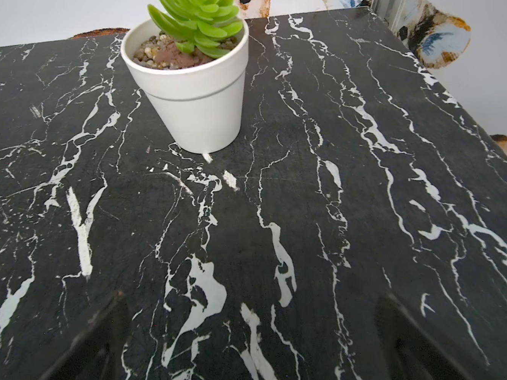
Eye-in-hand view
The white succulent pot located at (190, 92) closer than 9.6 cm to the fingertips?
no
